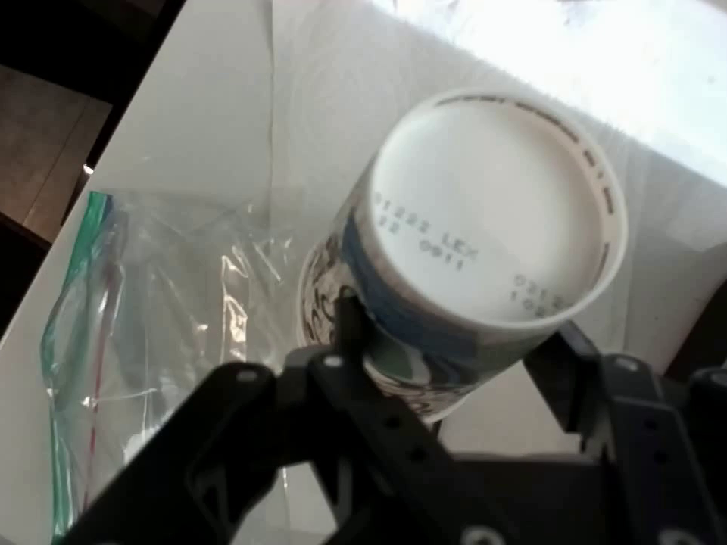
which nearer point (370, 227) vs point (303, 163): Point (370, 227)
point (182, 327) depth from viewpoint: 291 mm
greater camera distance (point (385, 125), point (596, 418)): Point (385, 125)
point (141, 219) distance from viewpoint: 282 mm
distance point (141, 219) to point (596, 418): 240 mm
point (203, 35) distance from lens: 269 mm
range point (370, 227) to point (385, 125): 169 mm
